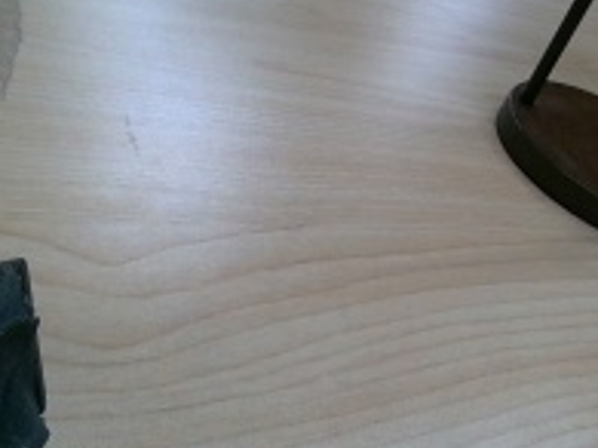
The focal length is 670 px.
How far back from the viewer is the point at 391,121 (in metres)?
0.265

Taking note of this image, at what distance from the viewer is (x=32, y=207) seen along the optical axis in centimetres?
16.6

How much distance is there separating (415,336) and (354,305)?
0.018 metres

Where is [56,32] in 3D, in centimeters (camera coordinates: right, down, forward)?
(-8.2, -6.5, 23.1)

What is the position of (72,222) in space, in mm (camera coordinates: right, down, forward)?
(-56, 0, 166)

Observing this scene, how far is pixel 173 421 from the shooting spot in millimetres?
133

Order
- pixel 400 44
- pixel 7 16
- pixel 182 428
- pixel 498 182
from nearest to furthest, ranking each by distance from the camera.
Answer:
1. pixel 182 428
2. pixel 7 16
3. pixel 498 182
4. pixel 400 44

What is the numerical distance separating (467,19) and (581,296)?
0.227 meters

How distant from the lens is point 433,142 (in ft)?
0.865

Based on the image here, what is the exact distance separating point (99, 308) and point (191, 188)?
5.4 cm

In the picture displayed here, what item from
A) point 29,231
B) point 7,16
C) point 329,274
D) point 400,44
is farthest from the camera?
point 400,44

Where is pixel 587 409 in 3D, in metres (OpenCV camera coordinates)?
(0.078, 0.050, 0.175)

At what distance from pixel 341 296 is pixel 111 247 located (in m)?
0.061

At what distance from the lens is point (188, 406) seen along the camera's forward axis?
137 millimetres

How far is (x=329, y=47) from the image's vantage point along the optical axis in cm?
29.7

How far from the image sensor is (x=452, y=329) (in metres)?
0.182

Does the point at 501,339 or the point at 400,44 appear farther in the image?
the point at 400,44

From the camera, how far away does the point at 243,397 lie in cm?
14.3

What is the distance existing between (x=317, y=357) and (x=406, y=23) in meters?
0.243

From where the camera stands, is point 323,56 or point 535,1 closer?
point 323,56

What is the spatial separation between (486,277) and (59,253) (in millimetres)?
125

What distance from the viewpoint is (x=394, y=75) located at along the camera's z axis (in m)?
0.299

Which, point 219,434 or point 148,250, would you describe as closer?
point 219,434
